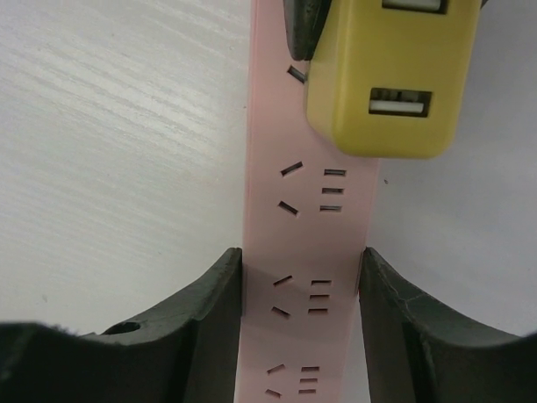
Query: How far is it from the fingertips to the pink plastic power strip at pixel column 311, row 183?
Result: approx 0.037 metres
